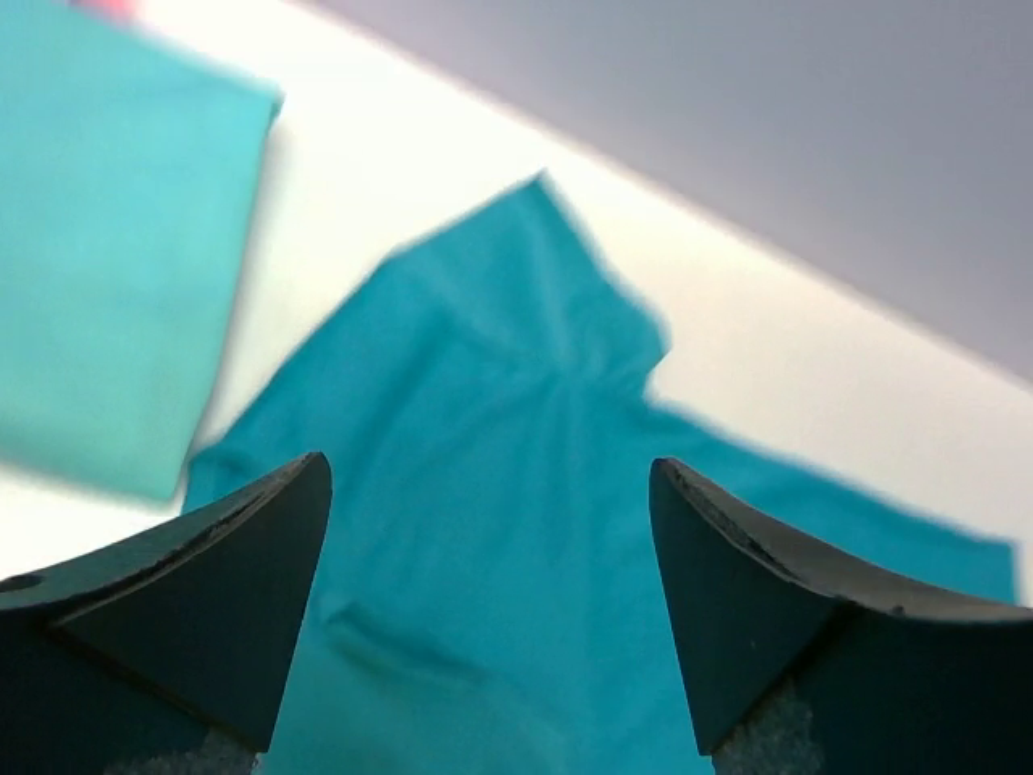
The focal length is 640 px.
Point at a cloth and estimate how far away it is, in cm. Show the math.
Location: (131, 146)
Endpoints: (45, 471), (143, 41)
Apparent size = sqrt((143 - 45)^2 + (471 - 41)^2) = 441 px
Actual size: about 19.2 cm
Distance = focal length * actual size / apparent size = 640 * 19.2 / 441 = 27.9 cm
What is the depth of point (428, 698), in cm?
28.5
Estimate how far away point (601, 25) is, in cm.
37.4
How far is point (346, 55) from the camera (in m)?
0.383
